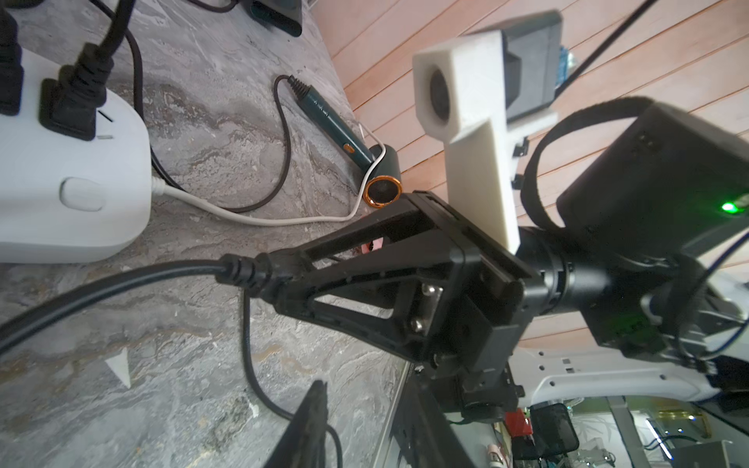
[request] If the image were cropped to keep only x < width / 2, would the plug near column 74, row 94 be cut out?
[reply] no
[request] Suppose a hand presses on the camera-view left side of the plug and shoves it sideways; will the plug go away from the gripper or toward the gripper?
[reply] toward the gripper
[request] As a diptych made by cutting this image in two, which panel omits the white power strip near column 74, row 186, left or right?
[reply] right
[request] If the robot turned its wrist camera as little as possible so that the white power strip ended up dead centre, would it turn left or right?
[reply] left
